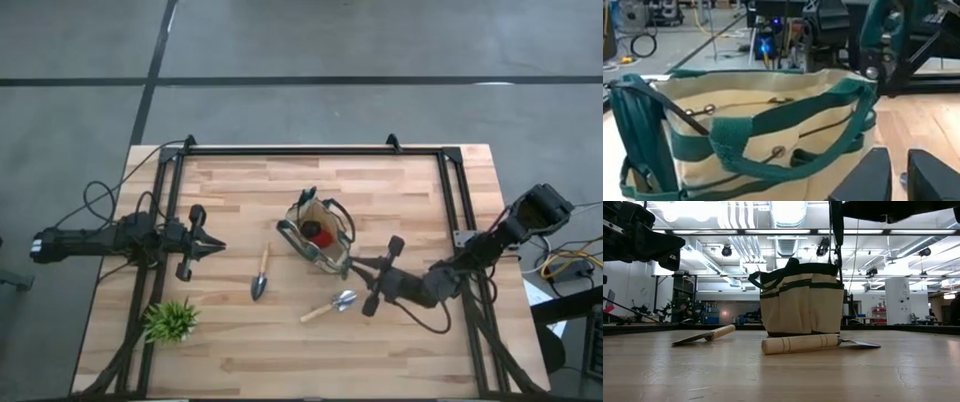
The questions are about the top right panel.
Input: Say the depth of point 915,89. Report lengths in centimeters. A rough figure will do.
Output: 69 centimeters from the camera.
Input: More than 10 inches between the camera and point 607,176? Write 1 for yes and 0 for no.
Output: 1
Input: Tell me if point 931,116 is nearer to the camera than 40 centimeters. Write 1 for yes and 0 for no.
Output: 0
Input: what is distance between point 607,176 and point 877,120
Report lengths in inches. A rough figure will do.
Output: Looks like 14 inches.
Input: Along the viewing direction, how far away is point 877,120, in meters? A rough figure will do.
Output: It's about 0.58 meters away.
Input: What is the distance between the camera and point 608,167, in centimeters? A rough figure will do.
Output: Around 52 centimeters.
